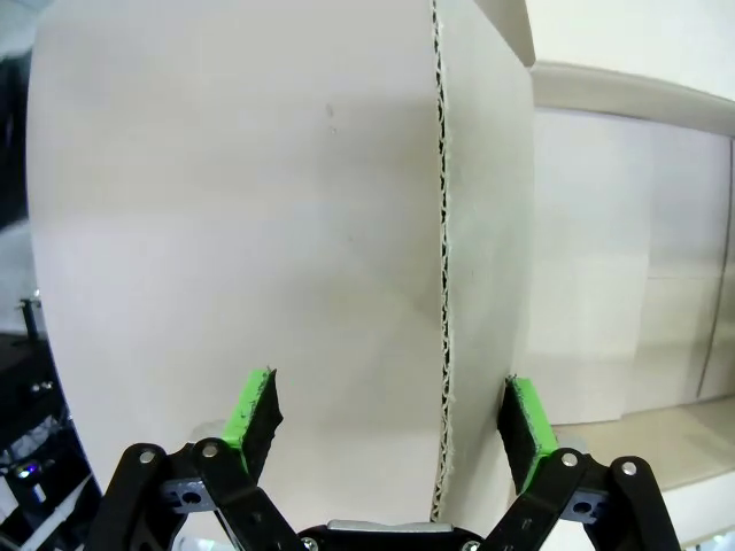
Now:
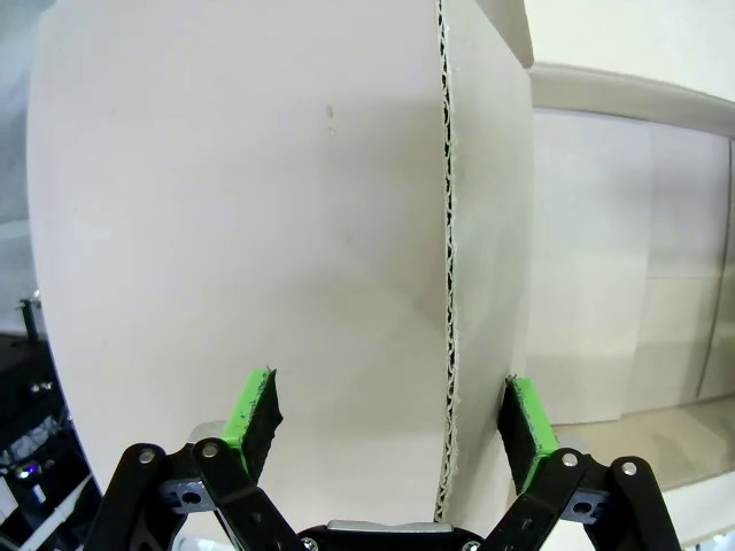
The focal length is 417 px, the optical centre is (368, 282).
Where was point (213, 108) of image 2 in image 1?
[212, 107]
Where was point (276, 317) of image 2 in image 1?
[275, 317]
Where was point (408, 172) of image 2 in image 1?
[408, 172]
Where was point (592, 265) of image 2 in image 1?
[592, 265]
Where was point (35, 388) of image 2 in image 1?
[35, 387]
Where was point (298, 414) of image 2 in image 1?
[297, 414]
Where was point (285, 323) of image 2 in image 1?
[284, 323]
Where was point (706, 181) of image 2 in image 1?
[708, 181]
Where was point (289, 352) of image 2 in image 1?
[289, 353]
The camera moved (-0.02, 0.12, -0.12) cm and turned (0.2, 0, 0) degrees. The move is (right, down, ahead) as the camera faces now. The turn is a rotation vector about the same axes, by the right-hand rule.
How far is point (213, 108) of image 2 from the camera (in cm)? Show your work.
Same point in image 1: (212, 107)
Lens distortion: too large to triangulate
Depth by eye: about 28.2 cm
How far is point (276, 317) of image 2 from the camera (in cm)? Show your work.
Same point in image 1: (275, 317)
Lens distortion: small
Without the rotation = (275, 317) rotated by (-0.2, 0, 0) degrees = (275, 318)
Disparity in x = 275 - 276 = -1 px, too small to triangulate
Depth by eye: about 31.4 cm
